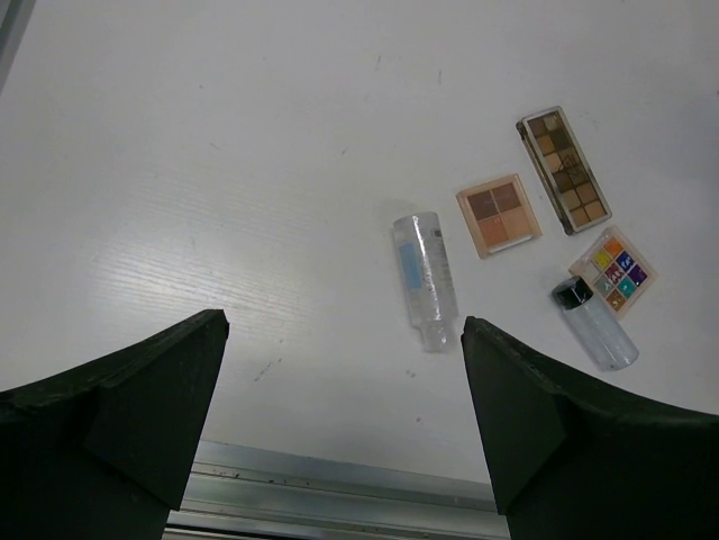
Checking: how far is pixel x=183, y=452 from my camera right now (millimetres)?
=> 118 millimetres
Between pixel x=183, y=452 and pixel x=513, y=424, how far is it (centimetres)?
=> 8.5 centimetres
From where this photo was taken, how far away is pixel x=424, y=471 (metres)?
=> 0.384 metres
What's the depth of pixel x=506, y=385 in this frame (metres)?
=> 0.106 metres
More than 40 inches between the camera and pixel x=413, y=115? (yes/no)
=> no
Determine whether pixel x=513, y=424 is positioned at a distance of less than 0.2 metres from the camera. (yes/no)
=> yes
